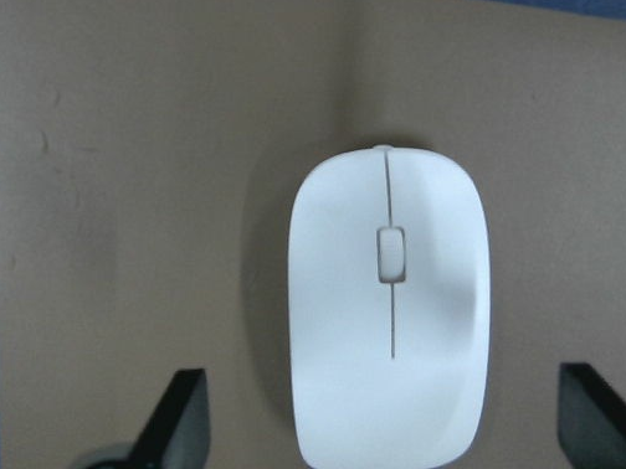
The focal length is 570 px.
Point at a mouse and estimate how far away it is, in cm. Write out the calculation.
Position in the image: (390, 289)
Edge pixels: (288, 307), (489, 307)
Apparent span = 489 - 288 = 201 px
Actual span ~ 5.7 cm
Distance = focal length * actual span / apparent span = 570 * 5.7 / 201 = 16.2 cm
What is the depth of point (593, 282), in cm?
18.7
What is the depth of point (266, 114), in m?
0.164
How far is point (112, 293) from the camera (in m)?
0.178
